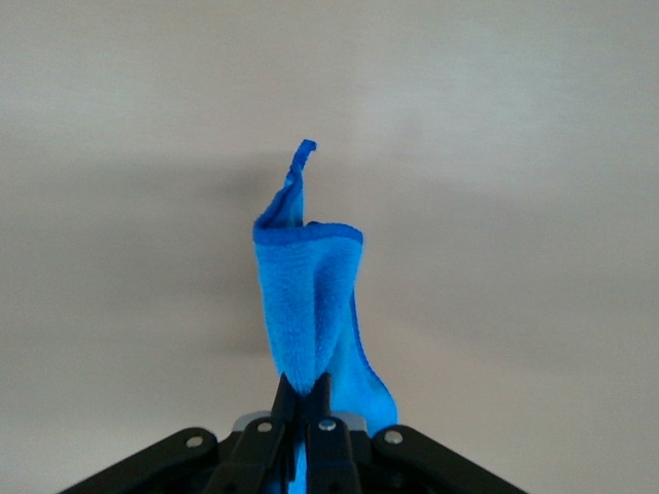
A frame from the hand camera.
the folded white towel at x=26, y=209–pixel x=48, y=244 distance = not in view
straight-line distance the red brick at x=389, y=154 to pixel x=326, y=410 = not visible
towel pixel = x=309, y=304
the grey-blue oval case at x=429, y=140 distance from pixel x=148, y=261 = not in frame
